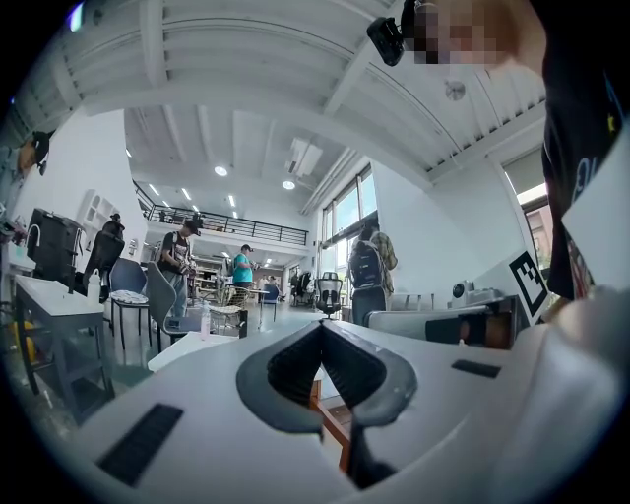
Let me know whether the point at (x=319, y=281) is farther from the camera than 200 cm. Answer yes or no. Yes
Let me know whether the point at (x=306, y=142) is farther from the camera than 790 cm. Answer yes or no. No
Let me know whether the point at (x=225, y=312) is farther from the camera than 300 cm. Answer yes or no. No
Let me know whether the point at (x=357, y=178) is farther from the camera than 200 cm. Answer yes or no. Yes
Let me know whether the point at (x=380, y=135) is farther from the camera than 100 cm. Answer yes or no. Yes
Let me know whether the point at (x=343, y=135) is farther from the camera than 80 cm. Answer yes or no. Yes
